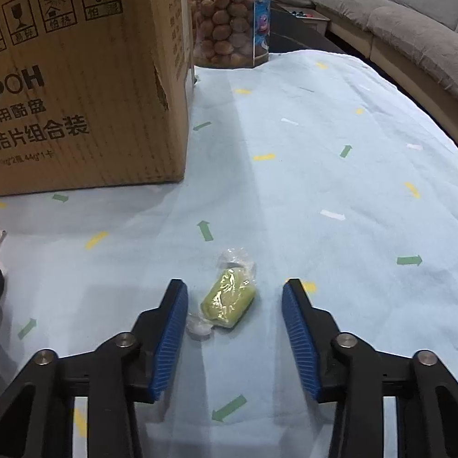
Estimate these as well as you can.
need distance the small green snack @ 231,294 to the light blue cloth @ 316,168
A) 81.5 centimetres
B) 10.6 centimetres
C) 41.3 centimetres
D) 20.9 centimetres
B) 10.6 centimetres
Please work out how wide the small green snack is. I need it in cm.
1.8 centimetres
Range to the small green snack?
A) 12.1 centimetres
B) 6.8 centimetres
A) 12.1 centimetres
